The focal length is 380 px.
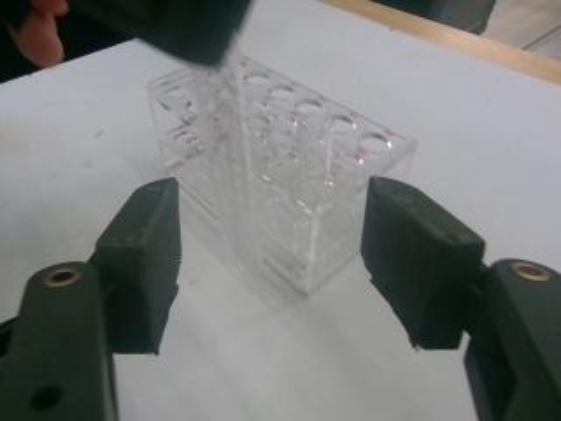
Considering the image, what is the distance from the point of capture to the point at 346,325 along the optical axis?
216mm

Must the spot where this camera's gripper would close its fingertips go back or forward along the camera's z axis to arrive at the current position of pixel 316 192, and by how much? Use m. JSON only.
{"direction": "forward", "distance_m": 0.075}

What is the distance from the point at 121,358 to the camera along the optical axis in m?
0.20

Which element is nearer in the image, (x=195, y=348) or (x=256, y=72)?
(x=195, y=348)

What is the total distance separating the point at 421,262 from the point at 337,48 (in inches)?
16.09

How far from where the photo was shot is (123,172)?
0.963 feet

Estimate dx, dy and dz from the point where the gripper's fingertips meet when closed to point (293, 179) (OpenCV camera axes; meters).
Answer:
(0.008, -0.022, 0.082)

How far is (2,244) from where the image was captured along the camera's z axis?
242 millimetres

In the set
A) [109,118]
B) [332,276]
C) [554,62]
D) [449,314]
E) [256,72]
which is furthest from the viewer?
[554,62]

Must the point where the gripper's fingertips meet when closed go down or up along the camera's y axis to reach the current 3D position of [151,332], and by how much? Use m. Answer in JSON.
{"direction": "down", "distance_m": 0.018}

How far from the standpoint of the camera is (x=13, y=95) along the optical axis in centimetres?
36.4

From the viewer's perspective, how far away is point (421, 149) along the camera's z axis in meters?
0.32

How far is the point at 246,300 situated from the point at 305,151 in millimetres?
92

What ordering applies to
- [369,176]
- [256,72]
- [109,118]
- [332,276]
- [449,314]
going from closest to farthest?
[449,314]
[369,176]
[332,276]
[256,72]
[109,118]

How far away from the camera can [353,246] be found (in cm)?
24.9

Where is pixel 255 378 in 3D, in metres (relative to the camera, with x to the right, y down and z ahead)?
(-0.013, 0.085, 0.194)

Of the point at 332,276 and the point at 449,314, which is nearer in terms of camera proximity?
the point at 449,314

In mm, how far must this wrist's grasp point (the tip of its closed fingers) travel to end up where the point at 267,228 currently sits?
121

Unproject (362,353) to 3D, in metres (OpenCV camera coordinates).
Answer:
(0.042, 0.075, 0.206)

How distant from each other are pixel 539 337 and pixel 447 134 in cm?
30.7

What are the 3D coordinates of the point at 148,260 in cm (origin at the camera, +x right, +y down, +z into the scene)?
(-2.6, 1.0, 7.3)

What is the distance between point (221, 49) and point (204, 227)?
173 millimetres

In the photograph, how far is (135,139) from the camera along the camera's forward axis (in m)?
0.32

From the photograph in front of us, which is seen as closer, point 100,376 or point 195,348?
point 100,376

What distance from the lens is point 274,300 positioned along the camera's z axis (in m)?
0.22

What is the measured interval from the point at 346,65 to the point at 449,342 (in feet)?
1.24

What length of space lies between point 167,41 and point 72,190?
8.94 inches
